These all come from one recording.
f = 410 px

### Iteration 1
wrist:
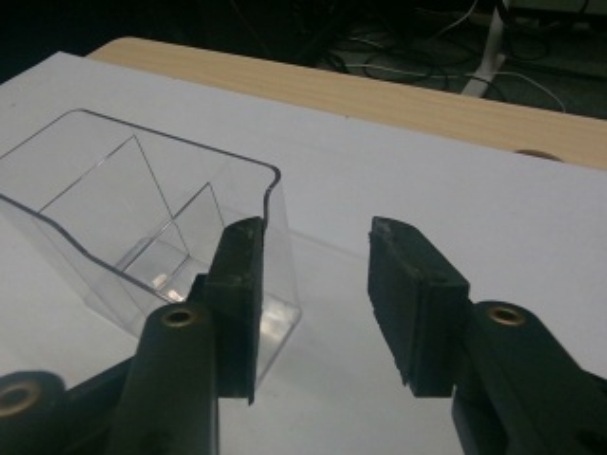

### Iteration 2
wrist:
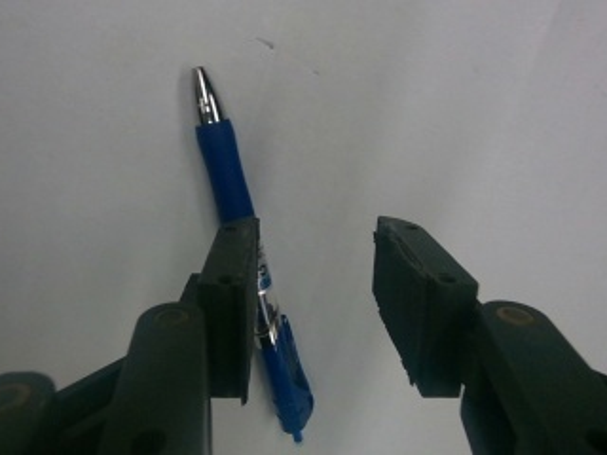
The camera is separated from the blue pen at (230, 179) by 5.2 inches.

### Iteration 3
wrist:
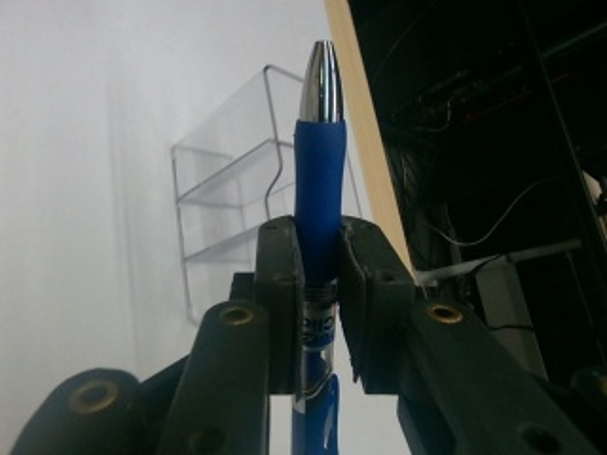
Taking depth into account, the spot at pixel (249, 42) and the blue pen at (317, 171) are 13.2 inches apart.
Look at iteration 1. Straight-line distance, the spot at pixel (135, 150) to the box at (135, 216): 1.7 inches.
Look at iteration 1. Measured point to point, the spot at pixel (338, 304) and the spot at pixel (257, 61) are 13.5 inches apart.

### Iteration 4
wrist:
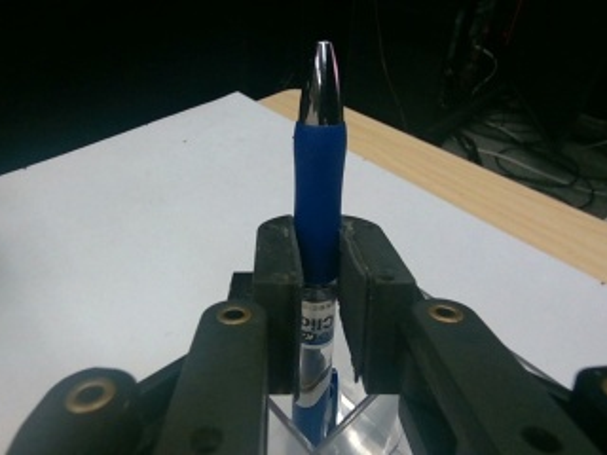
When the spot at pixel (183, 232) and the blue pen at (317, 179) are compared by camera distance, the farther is the spot at pixel (183, 232).
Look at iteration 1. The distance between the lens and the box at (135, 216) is 8.7 inches.
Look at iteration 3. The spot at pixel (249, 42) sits 15.1 inches from the camera.
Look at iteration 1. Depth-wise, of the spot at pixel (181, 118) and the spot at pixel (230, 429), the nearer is the spot at pixel (230, 429).
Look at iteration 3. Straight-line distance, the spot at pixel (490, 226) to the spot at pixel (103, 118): 68.8 inches.
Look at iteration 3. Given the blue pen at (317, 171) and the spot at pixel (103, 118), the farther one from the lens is the spot at pixel (103, 118).
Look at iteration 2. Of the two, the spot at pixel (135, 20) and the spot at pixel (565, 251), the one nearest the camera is the spot at pixel (135, 20).
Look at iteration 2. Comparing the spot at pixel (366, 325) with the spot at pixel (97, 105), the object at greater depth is the spot at pixel (366, 325).
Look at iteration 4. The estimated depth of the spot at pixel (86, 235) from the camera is 11.9 inches.
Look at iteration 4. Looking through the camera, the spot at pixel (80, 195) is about 13.4 inches away.
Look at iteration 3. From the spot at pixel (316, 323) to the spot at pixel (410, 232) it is 70.8 inches.
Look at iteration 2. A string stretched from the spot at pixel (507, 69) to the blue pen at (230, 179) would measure 4.7 inches.
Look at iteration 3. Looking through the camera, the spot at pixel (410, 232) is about 72.5 inches away.
